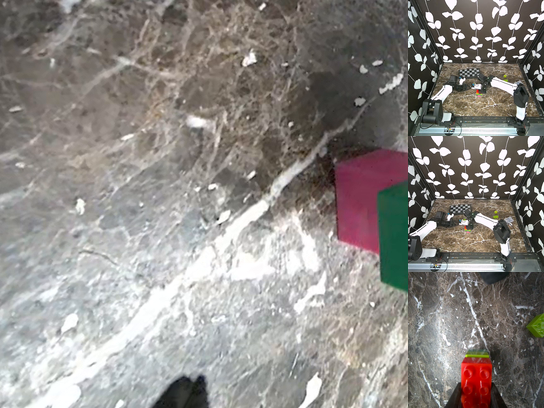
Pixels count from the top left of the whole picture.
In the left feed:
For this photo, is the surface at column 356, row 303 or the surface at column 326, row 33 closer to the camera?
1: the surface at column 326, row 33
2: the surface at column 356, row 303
1
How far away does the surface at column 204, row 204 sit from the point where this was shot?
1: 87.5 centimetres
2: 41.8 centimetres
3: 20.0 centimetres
3
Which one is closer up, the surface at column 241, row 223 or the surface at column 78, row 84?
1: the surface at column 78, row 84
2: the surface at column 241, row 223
1
